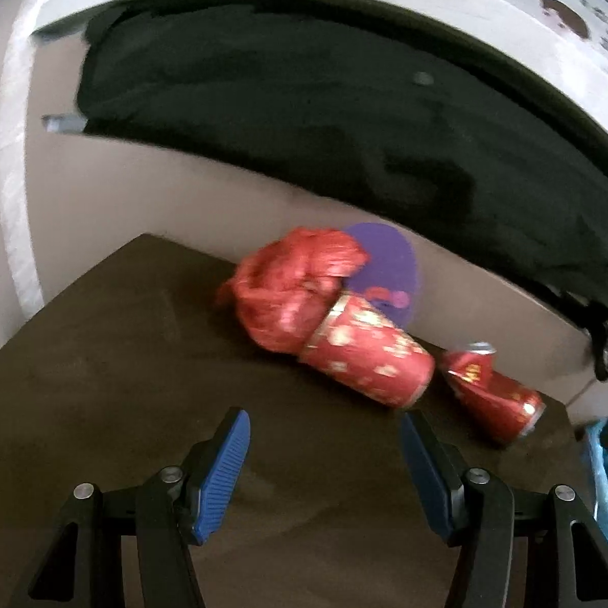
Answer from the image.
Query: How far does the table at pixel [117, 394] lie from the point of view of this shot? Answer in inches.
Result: 6.5
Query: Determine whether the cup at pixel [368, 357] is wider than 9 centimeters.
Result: no
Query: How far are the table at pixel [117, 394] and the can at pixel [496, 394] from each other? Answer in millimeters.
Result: 285
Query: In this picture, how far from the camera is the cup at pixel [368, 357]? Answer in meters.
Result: 0.202
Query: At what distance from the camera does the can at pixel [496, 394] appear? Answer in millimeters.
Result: 234
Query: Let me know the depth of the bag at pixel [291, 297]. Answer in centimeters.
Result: 20.8
